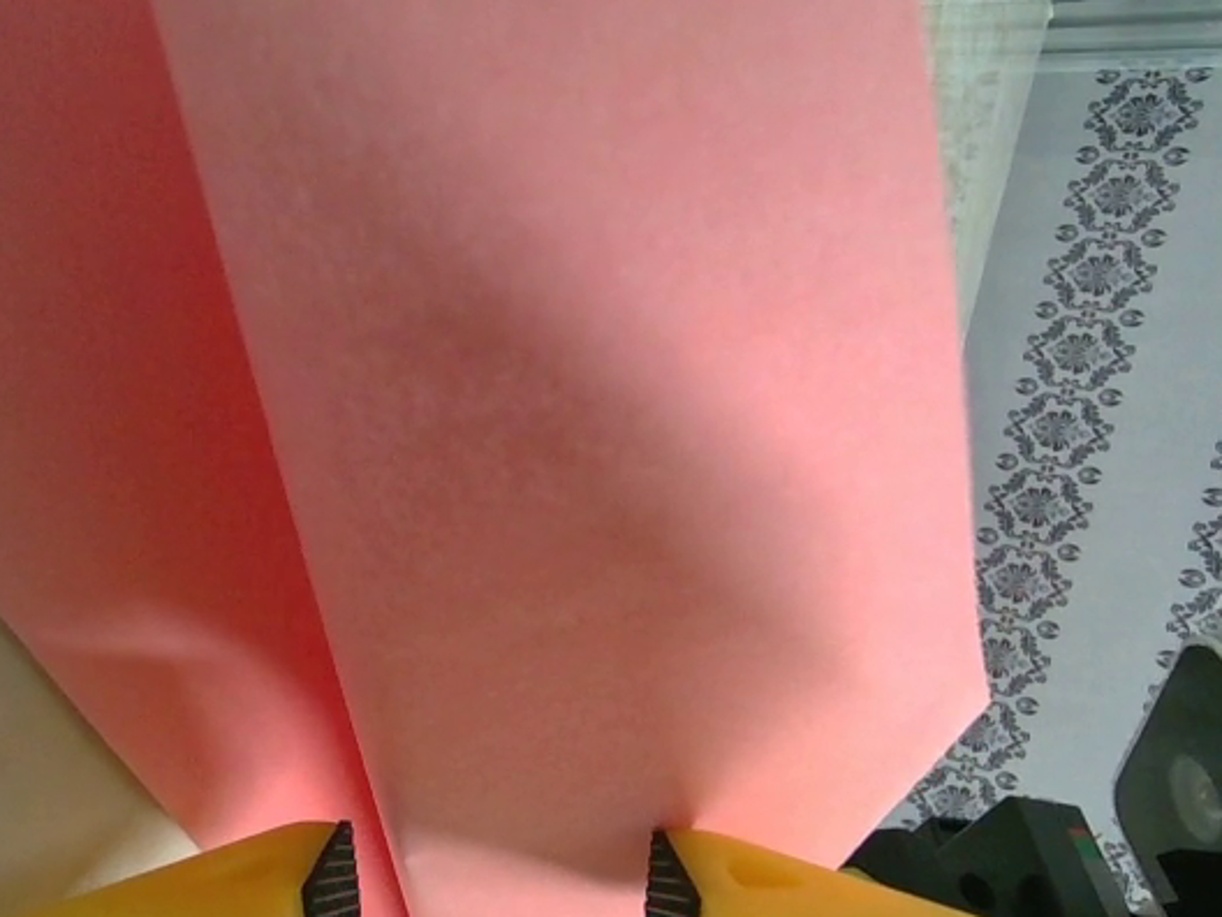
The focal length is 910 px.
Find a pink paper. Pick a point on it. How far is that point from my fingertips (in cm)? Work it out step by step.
Where the fingertips would meet: at (504, 870), depth ≈ 9.4 cm
Pink paper: at (586, 251), depth ≈ 6.1 cm
Forward = object depth - fingertip depth = 6.1 - 9.4 = -3.3 cm
Right of the fingertips ≈ 0.5 cm
Down from the fingertips ≈ -5.4 cm
Straight-line distance = √(forward² + right² + down²) = √((-3.3)² + 0.5² + (-5.4)²) = 6.3 cm
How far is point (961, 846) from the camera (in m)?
0.156
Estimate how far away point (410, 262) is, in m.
0.060
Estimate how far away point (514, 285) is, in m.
0.062
